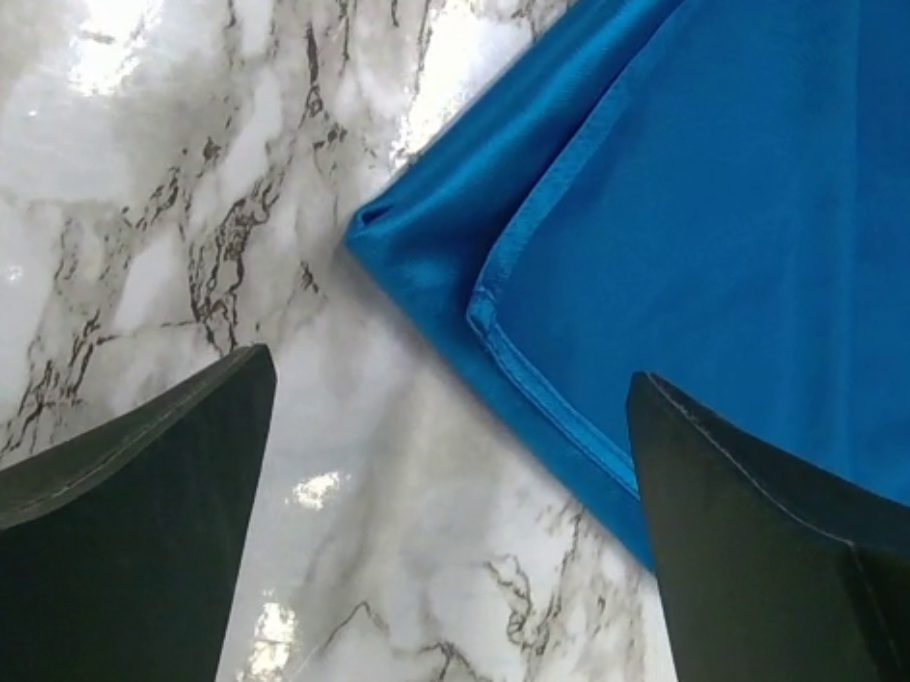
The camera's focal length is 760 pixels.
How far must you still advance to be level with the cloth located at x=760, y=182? 10.2 cm
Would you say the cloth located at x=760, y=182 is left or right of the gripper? right
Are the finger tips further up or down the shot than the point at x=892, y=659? up
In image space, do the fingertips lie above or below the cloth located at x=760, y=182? below
